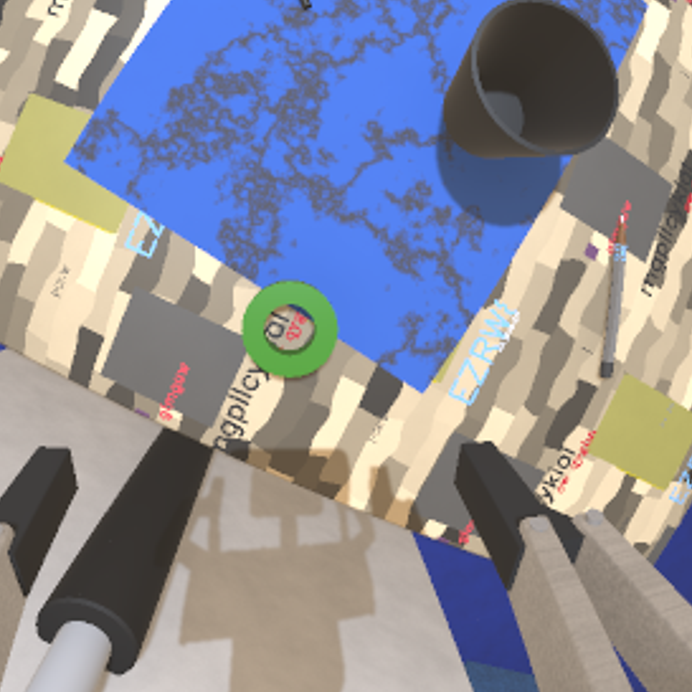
How far into the scene is the cup located at (533, 84), counting from the camera (centimeters)?

31.8

Would you say the pencil located at (614, 302) lies more than 20 centimeters from where the camera is?

yes

Pick the farther one: the spot at pixel (485, 122) or the spot at pixel (394, 586).

spot at pixel (394, 586)

How much further from the camera does the spot at pixel (480, 617) appear to be than the spot at pixel (584, 404) (centimeters)?

93.9

I'd like the distance from the camera to the spot at pixel (683, 384). Answer in centimeters.

39.9

Depth of the spot at pixel (315, 607) from the viewer (centimeters)?

62.5

Give me the range from the camera to the spot at pixel (472, 229). Answer in centimeters.

35.9

